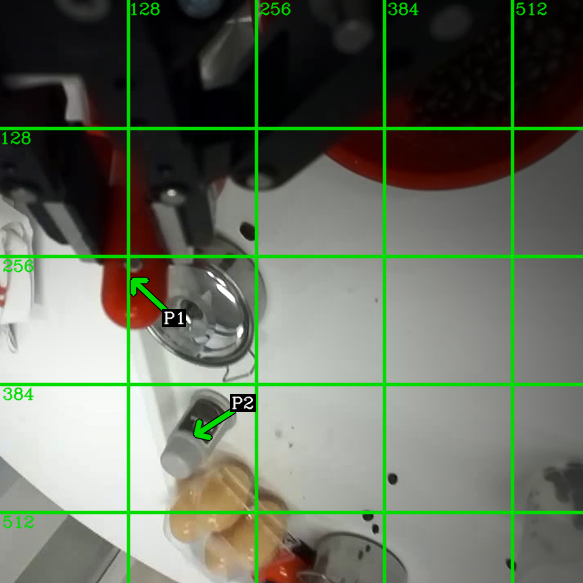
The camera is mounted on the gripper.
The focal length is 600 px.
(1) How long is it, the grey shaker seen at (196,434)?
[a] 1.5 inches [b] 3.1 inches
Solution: [b]
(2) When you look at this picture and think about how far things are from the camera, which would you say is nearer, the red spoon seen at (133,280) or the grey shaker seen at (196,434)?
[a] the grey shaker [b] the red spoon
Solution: [b]
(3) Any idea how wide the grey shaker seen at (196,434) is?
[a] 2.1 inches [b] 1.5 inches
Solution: [b]
